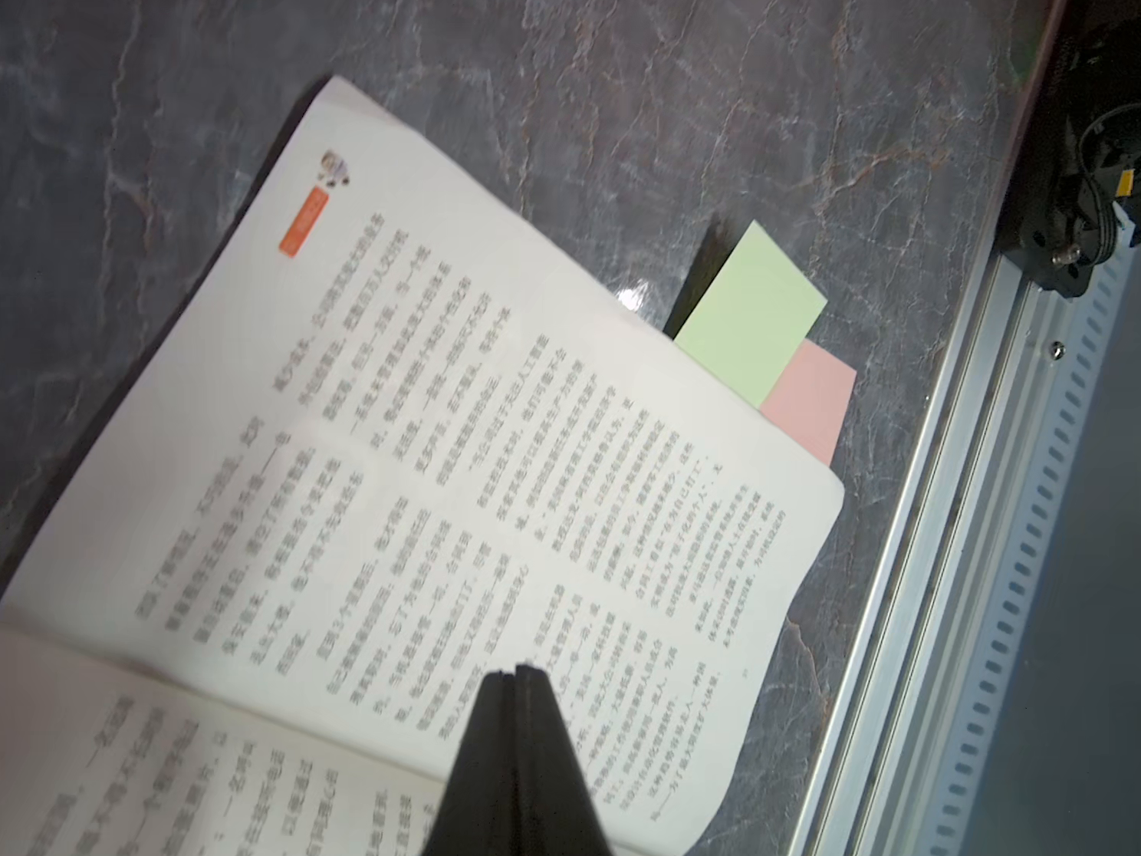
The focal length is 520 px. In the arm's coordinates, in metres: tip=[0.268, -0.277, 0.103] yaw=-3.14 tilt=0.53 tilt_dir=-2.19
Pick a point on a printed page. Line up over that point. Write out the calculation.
Printed page: at (32, 755)
Where the gripper would land: (434, 547)
Offset right in the image ~ -0.100 m
Offset up in the image ~ -0.030 m
Image right, in the arm's axes = (cos(yaw), sin(yaw)) = (cos(-3.14), sin(-3.14)) = (-1.000, -0.002)
Image up, in the arm's axes = (-sin(yaw), cos(yaw)) = (0.002, -1.000)
Move = offset right * image right + offset up * image up = -0.100 * (-1.000, -0.002) + (-0.030) * (0.002, -1.000) = (0.100, 0.030) m
Goal = tip + move = (0.268, -0.277) + (0.100, 0.030) = (0.368, -0.247) m
Distance to move = sqrt(0.100**2 + 0.030**2) = 0.104 m
Lined up already (within 0.02 m)? 0.104 >= 0.02, so no
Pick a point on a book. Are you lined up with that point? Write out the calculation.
Book: at (415, 477)
Where the gripper would land: (434, 547)
Offset right in the image ~ -0.006 m
Offset up in the image ~ 0.023 m
Image right, in the arm's axes = (cos(yaw), sin(yaw)) = (cos(-3.14), sin(-3.14)) = (-1.000, -0.002)
Image up, in the arm's axes = (-sin(yaw), cos(yaw)) = (0.002, -1.000)
Move = offset right * image right + offset up * image up = -0.006 * (-1.000, -0.002) + 0.023 * (0.002, -1.000) = (0.006, -0.023) m
Goal = tip + move = (0.268, -0.277) + (0.006, -0.023) = (0.274, -0.300) m
Distance to move = sqrt(0.006**2 + (-0.023)**2) = 0.024 m
Lined up (within 0.02 m)? 0.024 >= 0.02, so no
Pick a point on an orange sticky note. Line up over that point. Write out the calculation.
Orange sticky note: at (804, 407)
Where the gripper would land: (434, 547)
Offset right in the image ~ 0.171 m
Offset up in the image ~ 0.041 m
Image right, in the arm's axes = (cos(yaw), sin(yaw)) = (cos(-3.14), sin(-3.14)) = (-1.000, -0.002)
Image up, in the arm's axes = (-sin(yaw), cos(yaw)) = (0.002, -1.000)
Move = offset right * image right + offset up * image up = 0.171 * (-1.000, -0.002) + 0.041 * (0.002, -1.000) = (-0.171, -0.041) m
Goal = tip + move = (0.268, -0.277) + (-0.171, -0.041) = (0.097, -0.318) m
Distance to move = sqrt((-0.171)**2 + (-0.041)**2) = 0.176 m
Lined up already (within 0.02 m)? 0.176 >= 0.02, so no
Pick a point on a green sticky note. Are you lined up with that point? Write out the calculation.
Green sticky note: at (753, 317)
Where the gripper would land: (434, 547)
Offset right in the image ~ 0.132 m
Offset up in the image ~ 0.077 m
Image right, in the arm's axes = (cos(yaw), sin(yaw)) = (cos(-3.14), sin(-3.14)) = (-1.000, -0.002)
Image up, in the arm's axes = (-sin(yaw), cos(yaw)) = (0.002, -1.000)
Move = offset right * image right + offset up * image up = 0.132 * (-1.000, -0.002) + 0.077 * (0.002, -1.000) = (-0.132, -0.077) m
Goal = tip + move = (0.268, -0.277) + (-0.132, -0.077) = (0.136, -0.354) m
Distance to move = sqrt((-0.132)**2 + (-0.077)**2) = 0.153 m
Lined up (within 0.02 m)? 0.153 >= 0.02, so no
